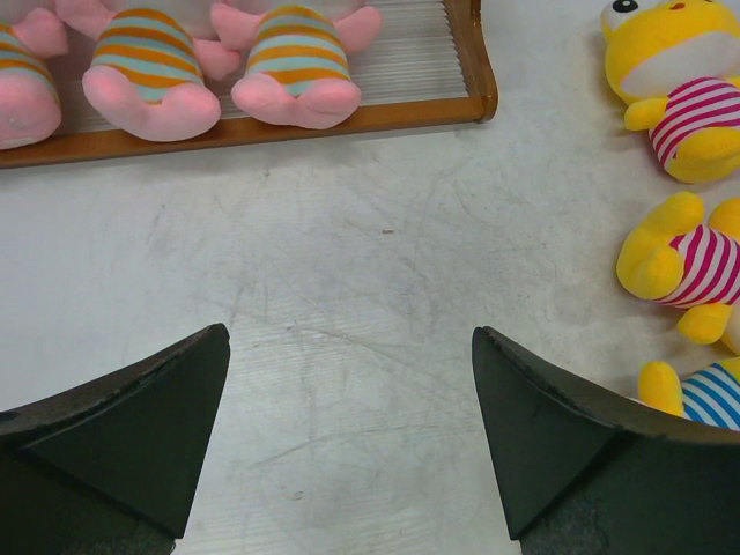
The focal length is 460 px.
Left or right of the gripper: the pink plush at pixel [29, 101]?
=> left
would 20 centimeters of forward travel leave the gripper short of the pink-striped shirt at pixel [710, 253]
=> No.
the pink toy at pixel [296, 83] less than 20 centimeters from the end effector fingertips
=> No.
Along the gripper's pointing direction, how far is the fingertip plane from the pink plush at pixel [29, 101], in centimeters?
=> 22
Determine the left-right offset of the pink-striped shirt at pixel [710, 253] from the fingertips. Use centimeters.
=> 27 to the right
